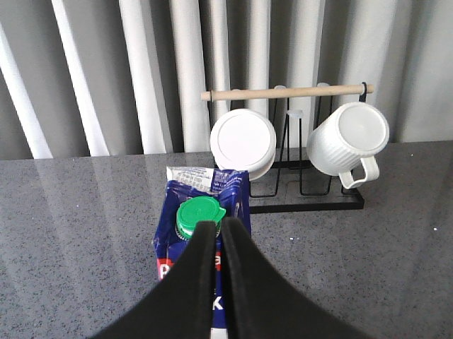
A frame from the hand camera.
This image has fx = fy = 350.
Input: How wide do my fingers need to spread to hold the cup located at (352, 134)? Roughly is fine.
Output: approx. 4in
